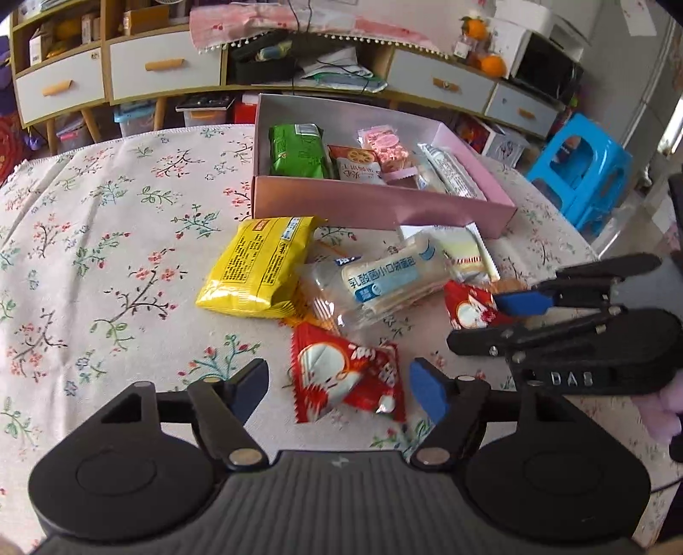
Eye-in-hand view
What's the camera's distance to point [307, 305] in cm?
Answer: ~18.3 centimeters
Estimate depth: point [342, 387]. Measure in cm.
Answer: ~13.7 centimeters
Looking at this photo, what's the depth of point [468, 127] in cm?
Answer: ~129.7 centimeters
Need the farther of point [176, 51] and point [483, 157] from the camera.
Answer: point [176, 51]
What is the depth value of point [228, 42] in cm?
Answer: ~67.4 centimeters
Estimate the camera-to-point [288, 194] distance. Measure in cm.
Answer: ~22.4 centimeters
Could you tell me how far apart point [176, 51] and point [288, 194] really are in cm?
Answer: ~87.5 centimeters
